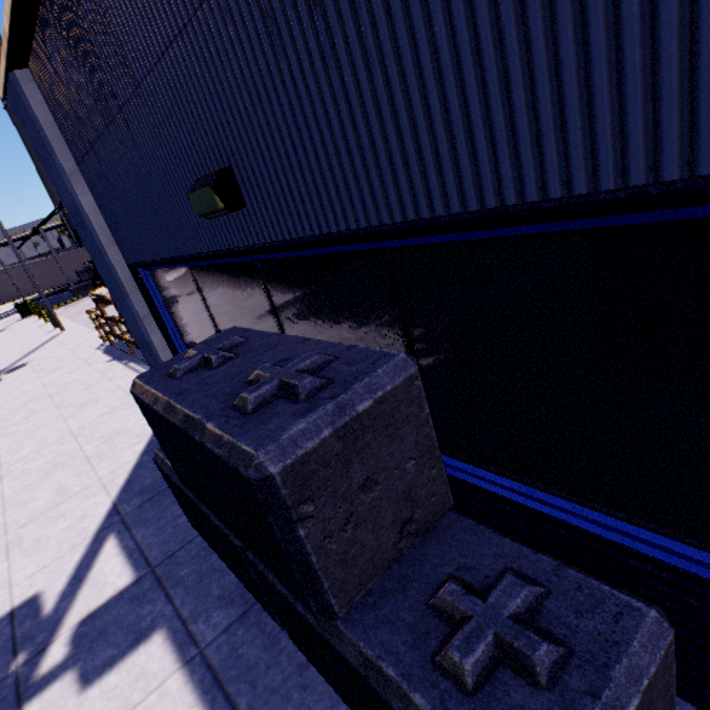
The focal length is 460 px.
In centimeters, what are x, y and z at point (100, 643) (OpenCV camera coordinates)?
(-213, 242, 357)

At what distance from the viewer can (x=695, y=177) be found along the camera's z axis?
137cm

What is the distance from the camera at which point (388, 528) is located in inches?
86.2

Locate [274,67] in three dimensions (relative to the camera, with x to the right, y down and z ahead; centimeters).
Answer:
(-42, -144, 233)

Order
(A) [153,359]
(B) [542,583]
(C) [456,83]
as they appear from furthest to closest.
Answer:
(A) [153,359], (B) [542,583], (C) [456,83]

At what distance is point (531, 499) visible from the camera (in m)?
2.54

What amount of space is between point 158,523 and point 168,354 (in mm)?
2719

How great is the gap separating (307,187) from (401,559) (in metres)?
2.08

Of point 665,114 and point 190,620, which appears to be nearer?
point 665,114

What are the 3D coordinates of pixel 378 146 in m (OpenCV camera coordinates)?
(0.10, -0.93, 2.10)

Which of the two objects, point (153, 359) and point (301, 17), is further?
point (153, 359)

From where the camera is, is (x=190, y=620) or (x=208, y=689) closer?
(x=208, y=689)

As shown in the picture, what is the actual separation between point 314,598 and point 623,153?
2035mm

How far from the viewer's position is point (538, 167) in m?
1.65

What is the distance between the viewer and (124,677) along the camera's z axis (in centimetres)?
323

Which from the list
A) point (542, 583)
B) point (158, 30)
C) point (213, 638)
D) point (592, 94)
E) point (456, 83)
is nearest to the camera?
point (592, 94)

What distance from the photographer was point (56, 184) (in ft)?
20.0

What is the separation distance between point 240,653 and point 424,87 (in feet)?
11.9

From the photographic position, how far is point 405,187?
210 cm

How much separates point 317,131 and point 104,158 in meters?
3.65

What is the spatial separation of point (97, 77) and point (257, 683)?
5.02 meters

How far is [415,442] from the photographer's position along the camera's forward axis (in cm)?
224

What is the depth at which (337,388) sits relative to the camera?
2.06 metres
